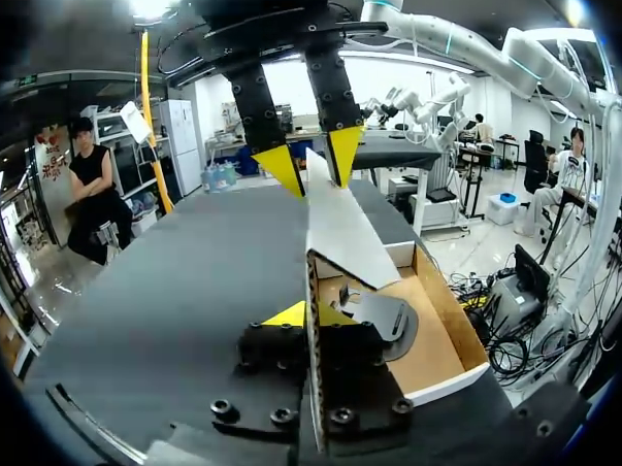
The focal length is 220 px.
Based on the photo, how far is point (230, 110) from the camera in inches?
164.26

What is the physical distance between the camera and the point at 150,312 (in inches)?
9.46

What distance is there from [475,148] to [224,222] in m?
2.085

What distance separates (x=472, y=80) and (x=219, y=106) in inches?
259.62

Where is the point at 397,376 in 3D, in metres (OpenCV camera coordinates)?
(0.077, 0.130, 0.153)

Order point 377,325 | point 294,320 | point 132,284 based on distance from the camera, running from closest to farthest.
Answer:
point 294,320 < point 377,325 < point 132,284

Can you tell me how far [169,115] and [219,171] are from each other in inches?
59.14

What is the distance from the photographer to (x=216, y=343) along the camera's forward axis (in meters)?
0.205

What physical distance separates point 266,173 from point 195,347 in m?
4.126

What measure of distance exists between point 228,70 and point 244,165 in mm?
4607

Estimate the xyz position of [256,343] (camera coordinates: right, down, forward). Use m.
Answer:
(-0.022, 0.044, 0.076)

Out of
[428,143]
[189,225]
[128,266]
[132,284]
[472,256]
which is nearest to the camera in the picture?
[132,284]

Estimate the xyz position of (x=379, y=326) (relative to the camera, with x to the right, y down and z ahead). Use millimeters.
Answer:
(65, 90, 189)

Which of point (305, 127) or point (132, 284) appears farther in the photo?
point (305, 127)

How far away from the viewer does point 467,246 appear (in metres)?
1.506

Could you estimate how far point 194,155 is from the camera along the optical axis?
12.597ft

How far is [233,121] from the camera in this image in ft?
14.095

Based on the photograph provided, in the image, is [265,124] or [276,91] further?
[276,91]

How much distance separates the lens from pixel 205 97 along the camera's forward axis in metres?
3.843

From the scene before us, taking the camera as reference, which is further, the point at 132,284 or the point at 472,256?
the point at 472,256

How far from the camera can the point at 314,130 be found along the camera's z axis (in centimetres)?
413.9

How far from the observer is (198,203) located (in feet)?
2.163

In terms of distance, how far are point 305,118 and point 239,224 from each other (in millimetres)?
4477
